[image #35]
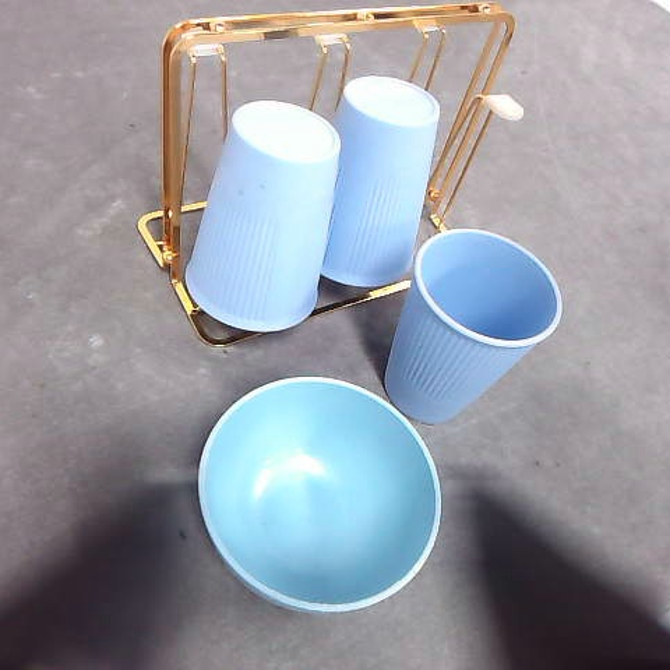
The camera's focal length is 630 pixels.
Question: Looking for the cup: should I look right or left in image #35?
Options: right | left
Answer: right

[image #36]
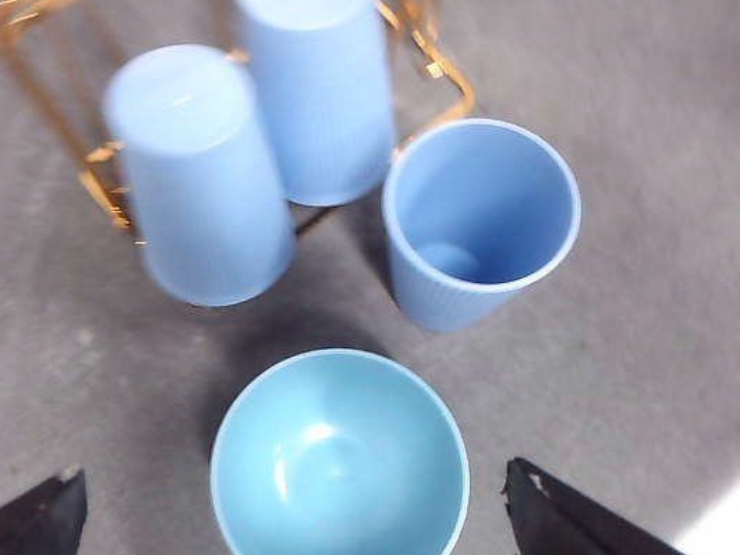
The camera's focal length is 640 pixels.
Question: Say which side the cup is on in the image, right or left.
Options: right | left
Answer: left

